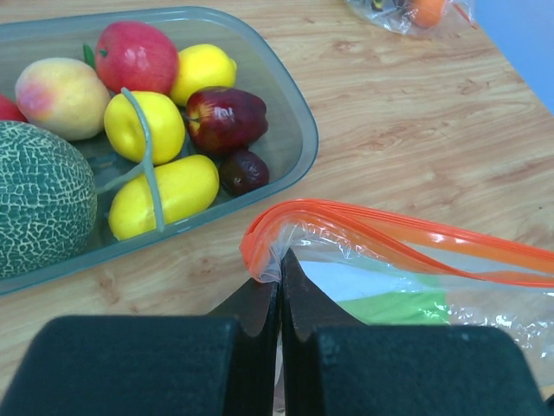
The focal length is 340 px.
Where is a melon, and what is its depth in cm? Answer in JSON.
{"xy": [39, 208], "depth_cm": 22.7}
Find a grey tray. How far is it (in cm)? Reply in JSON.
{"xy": [299, 130], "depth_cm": 35.9}
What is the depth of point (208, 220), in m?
0.285
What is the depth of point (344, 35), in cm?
56.4
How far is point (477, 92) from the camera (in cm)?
59.5
